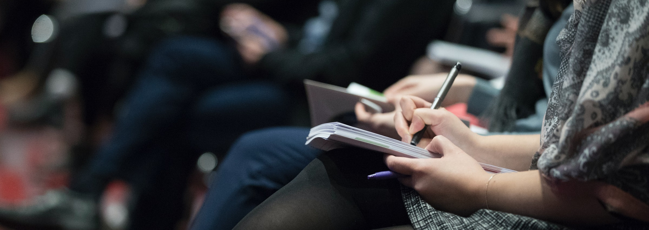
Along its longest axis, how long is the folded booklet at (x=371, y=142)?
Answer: 7.9 inches.
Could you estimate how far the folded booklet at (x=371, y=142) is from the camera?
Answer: 23.5 inches.
